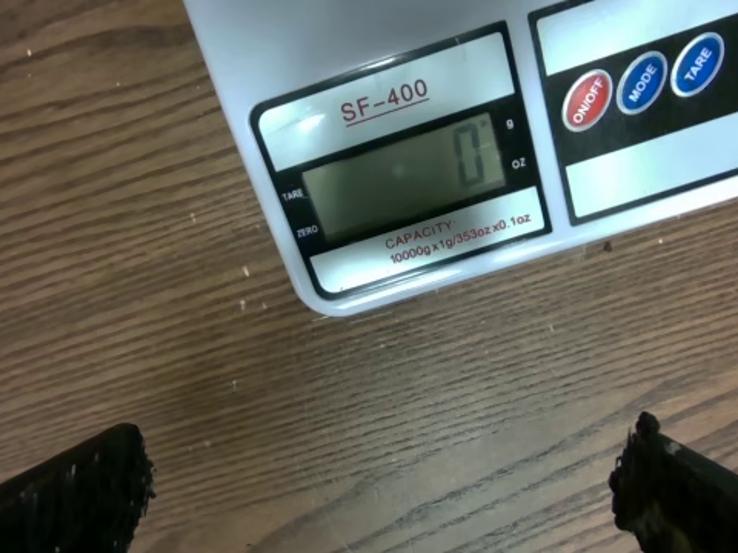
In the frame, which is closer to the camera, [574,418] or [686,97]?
[686,97]

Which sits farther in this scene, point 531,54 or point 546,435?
point 546,435

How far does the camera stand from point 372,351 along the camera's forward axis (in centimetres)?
16.2

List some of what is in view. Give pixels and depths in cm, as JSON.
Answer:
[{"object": "scale", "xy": [408, 63], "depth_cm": 12.3}]

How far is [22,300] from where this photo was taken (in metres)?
0.164

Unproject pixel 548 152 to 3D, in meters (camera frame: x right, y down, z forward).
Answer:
(0.047, -0.033, 0.130)

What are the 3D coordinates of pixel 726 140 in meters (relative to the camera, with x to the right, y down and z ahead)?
(0.096, -0.036, 0.128)

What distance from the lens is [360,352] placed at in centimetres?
16.2

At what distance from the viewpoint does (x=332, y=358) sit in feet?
0.535

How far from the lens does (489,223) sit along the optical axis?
136 millimetres

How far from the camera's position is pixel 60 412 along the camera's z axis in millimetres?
172

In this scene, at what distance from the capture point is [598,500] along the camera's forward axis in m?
0.169

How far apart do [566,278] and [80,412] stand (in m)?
0.166

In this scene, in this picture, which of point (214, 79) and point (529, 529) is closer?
point (214, 79)

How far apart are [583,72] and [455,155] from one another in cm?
3.8

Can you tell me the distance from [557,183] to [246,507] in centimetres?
14.8

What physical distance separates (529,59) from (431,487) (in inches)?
5.41

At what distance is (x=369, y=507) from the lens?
0.174 m
